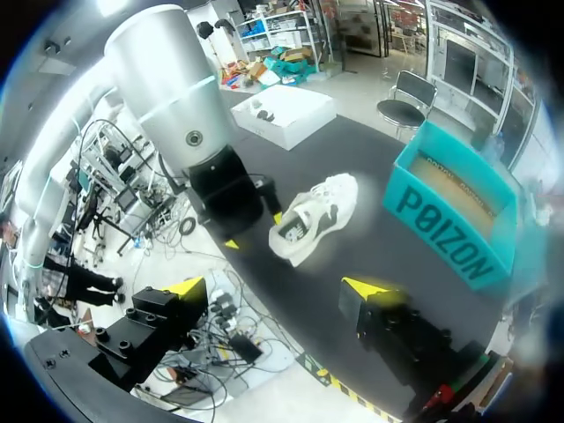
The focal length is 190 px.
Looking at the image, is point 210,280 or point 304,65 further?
point 304,65

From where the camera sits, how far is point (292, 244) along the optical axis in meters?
0.379

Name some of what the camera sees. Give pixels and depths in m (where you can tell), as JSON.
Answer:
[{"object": "shoe", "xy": [316, 214], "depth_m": 0.404}, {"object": "shoebox", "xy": [454, 212]}]

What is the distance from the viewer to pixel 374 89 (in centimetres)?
210.5

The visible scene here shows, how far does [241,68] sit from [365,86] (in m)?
3.395

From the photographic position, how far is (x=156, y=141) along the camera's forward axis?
154mm

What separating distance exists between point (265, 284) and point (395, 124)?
118.4 centimetres

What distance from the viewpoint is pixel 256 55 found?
3.401 m

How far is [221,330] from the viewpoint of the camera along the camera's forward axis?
0.950 m

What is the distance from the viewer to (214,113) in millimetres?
161

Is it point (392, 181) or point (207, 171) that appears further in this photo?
point (392, 181)

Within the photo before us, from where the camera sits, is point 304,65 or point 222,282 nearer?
point 222,282

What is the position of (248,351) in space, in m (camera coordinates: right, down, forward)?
(-0.155, 0.796, 0.858)

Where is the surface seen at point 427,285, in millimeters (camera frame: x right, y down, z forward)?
(370, 173, 314)

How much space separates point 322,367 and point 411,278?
0.956ft

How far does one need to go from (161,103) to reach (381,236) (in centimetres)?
49.4

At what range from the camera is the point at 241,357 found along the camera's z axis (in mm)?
840

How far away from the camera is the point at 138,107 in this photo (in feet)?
0.378
